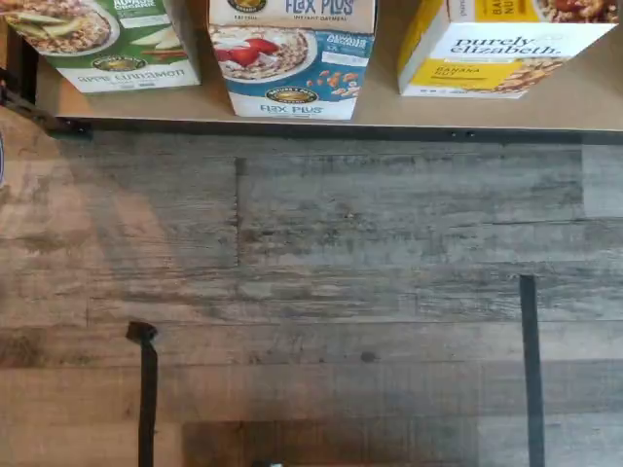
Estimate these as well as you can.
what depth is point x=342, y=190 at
71.4 centimeters
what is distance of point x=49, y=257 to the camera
70.3 centimeters
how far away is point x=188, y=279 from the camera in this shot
70.5 centimeters
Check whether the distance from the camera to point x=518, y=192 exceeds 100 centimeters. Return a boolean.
false
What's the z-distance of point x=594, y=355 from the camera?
71.5 centimeters
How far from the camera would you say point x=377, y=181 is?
71.6 centimeters
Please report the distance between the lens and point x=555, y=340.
71.4 centimeters
